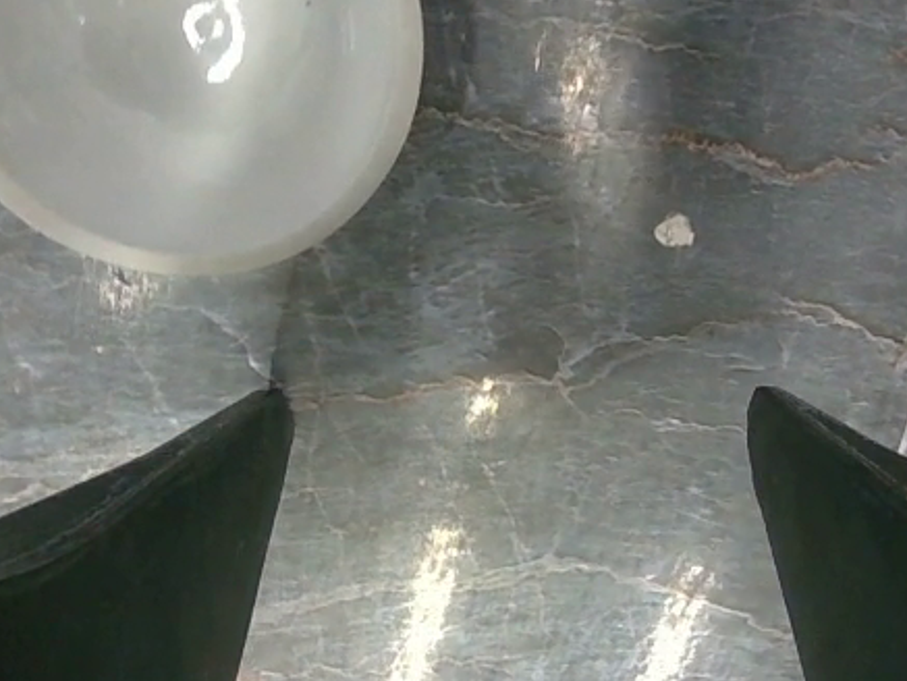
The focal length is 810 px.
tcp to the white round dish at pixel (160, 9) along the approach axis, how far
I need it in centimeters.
Roughly 2.2 cm
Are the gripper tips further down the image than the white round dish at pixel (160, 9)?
Yes
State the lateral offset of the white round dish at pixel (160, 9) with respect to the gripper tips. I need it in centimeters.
Left by 4.9 cm
